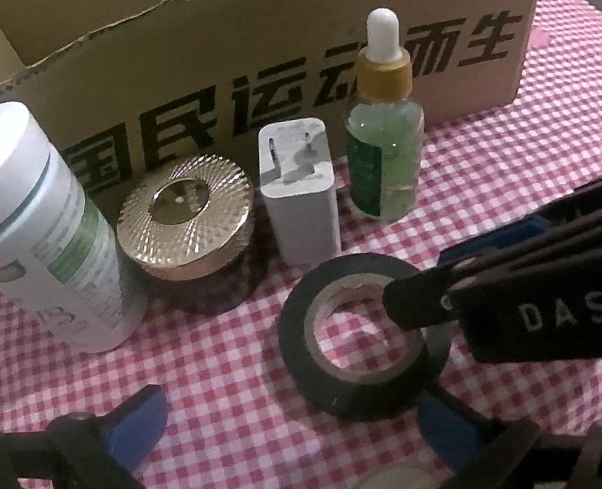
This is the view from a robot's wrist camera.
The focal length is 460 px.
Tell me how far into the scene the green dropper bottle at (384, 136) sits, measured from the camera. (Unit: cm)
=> It's 17.1 cm away.
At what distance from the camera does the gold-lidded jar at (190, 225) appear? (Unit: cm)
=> 17.2 cm, roughly.
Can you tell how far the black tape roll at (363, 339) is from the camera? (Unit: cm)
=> Looks like 18.1 cm.
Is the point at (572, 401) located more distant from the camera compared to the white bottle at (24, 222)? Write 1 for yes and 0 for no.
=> 1
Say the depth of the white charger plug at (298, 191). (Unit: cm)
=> 16.8 cm from the camera.
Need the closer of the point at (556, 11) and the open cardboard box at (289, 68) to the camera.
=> Pretty sure it's the open cardboard box at (289, 68).
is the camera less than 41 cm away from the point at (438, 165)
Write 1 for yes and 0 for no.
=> 1
